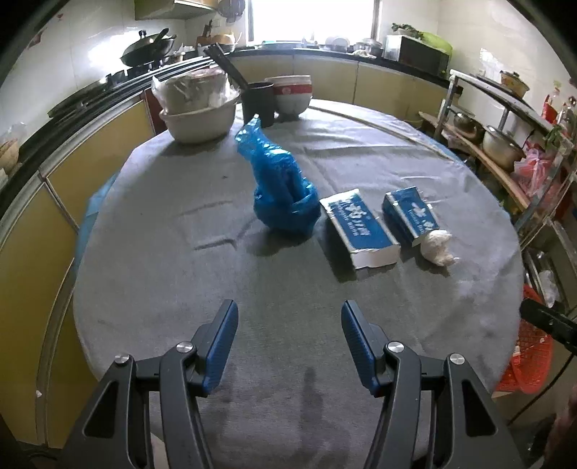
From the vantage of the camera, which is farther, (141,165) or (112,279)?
(141,165)

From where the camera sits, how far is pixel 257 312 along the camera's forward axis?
20.1 centimetres

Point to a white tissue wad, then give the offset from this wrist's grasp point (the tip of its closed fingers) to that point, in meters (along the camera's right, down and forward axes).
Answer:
(438, 247), offset (0.176, -0.035, 0.086)

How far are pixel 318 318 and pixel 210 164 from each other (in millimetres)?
312

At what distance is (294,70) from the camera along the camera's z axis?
3.680ft

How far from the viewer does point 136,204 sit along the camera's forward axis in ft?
0.952

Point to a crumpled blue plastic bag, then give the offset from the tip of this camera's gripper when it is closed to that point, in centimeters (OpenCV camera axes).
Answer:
[282,191], offset (-0.5, -8.8, 7.6)

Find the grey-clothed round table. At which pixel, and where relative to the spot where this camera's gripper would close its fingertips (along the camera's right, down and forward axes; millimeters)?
[172,260], offset (-134, -20, 102)

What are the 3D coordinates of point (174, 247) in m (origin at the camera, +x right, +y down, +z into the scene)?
(-0.138, 0.000, 0.244)

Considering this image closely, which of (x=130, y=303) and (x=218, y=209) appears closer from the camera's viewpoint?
(x=130, y=303)

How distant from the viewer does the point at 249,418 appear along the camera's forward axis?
0.140 meters

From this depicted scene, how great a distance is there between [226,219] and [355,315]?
0.710 feet

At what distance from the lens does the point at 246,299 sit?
20.8 centimetres

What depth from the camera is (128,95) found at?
1.291 ft

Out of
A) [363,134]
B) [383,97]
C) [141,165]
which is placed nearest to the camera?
[141,165]

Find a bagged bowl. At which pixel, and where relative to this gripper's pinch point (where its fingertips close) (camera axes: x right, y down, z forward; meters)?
(197, 105), offset (-0.174, -0.307, 0.205)

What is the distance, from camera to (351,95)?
1.226 m

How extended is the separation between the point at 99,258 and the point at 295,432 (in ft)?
1.031

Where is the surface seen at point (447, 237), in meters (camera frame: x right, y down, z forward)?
(0.190, -0.012, 0.215)

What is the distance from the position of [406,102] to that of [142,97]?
1.612m

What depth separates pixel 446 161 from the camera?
41.5cm
